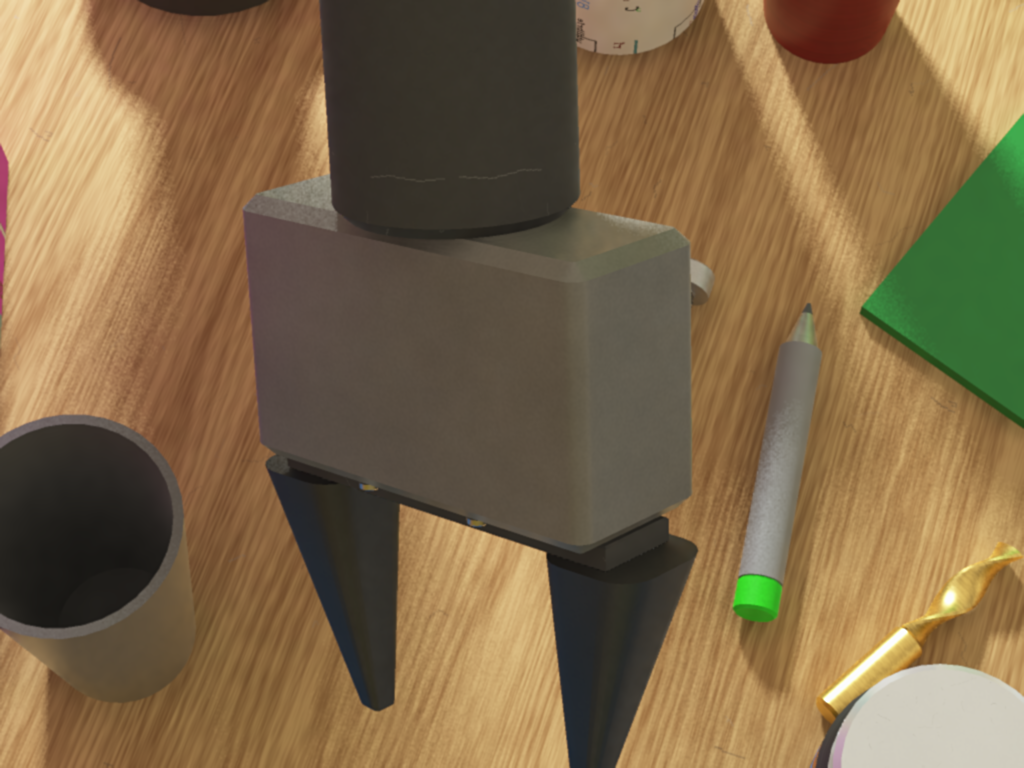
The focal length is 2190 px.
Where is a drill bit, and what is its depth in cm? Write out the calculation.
Position in the image: (915, 632)
Edge pixels: (824, 715), (1013, 547)
Size in the image = sqrt((1013 - 824)**2 + (715 - 547)**2) = 253 px
Physical size ~ 8.6 cm
Distance from the camera = focal length * physical size / size in the image = 2190 * 8.6 / 253 = 74.4 cm
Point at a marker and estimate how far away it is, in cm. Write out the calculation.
Position in the image: (779, 474)
Edge pixels: (759, 458), (802, 465)
Size in the image = sqrt((802 - 759)**2 + (465 - 458)**2) = 44 px
Physical size ~ 1.5 cm
Distance from the camera = focal length * physical size / size in the image = 2190 * 1.5 / 44 = 74.7 cm
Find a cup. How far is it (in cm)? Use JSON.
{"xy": [94, 556], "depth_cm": 71.1}
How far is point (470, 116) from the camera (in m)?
0.446
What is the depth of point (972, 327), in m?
0.755
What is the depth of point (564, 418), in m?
0.446
